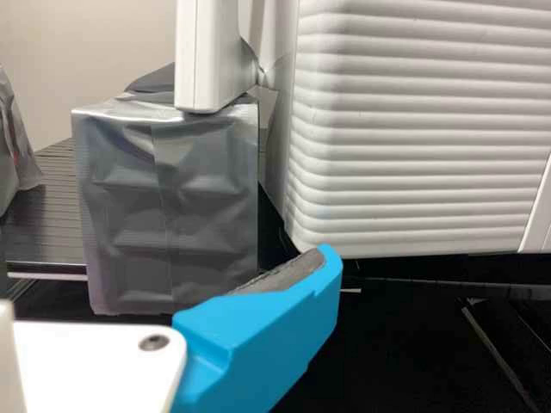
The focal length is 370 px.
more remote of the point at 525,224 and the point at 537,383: The point at 537,383.
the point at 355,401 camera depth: 493 mm.
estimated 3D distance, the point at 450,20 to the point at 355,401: 472 mm.
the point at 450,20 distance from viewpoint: 157 mm.
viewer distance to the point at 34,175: 418 mm.
